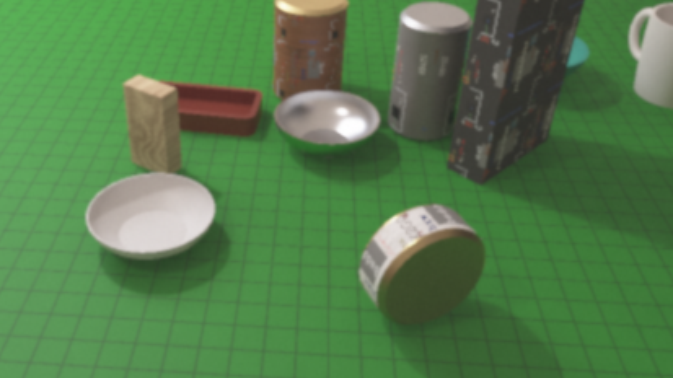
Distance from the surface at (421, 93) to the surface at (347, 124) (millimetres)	82
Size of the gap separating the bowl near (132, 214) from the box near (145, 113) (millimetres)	31
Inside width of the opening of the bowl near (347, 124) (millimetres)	96
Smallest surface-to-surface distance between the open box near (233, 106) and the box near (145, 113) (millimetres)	45
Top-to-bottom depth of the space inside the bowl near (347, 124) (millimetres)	29
